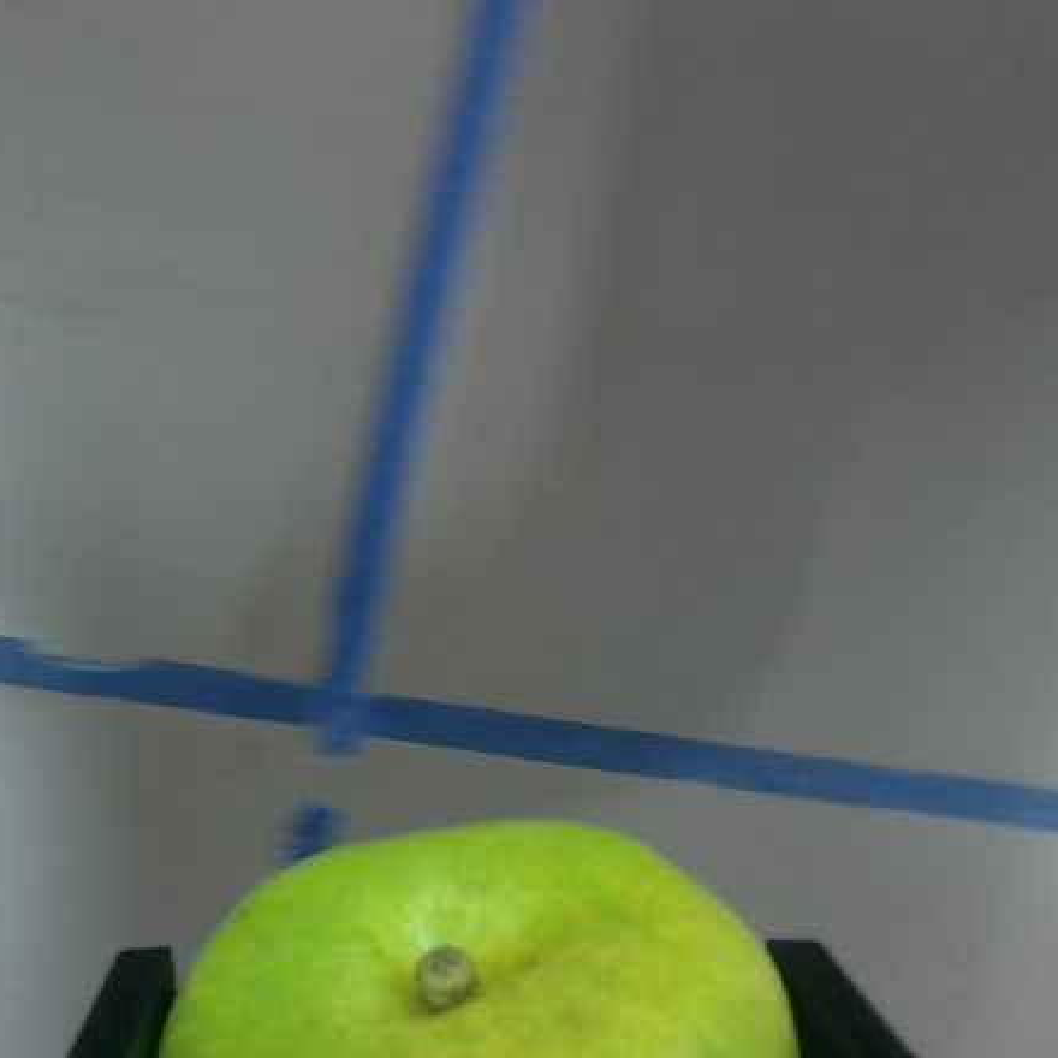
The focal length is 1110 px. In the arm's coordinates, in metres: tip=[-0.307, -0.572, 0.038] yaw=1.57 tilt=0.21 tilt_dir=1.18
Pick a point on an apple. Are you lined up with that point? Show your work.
Apple: pixel (479, 1020)
Spot straight below the gripper: (390, 835)
Error right in the image ≈ -0.007 m, ignoring height (the point only appears right of the landing spot because of the viewpoint)
Error up in the image ≈ 0.016 m, ignoring height (the point only appears below the landing spot because of the viewpoint)
Image right, in the arm's axes = (cos(yaw), sin(yaw)) = (cos(1.57), sin(1.57)) = (0.001, 1.000)
Image up, in the arm's axes = (-sin(yaw), cos(yaw)) = (-1.000, 0.001)
Move = error right × image right + error up × image up = -0.007 × (0.001, 1.000) + 0.016 × (-1.000, 0.001) = (-0.016, -0.007) m
Target = tip + move = (-0.307, -0.572) + (-0.016, -0.007) = (-0.323, -0.579) m
Length of the move = √((-0.016)² + (-0.007)²) = 0.017 m
Lined up (within 0.02 m)? 0.017 < 0.02, so yes
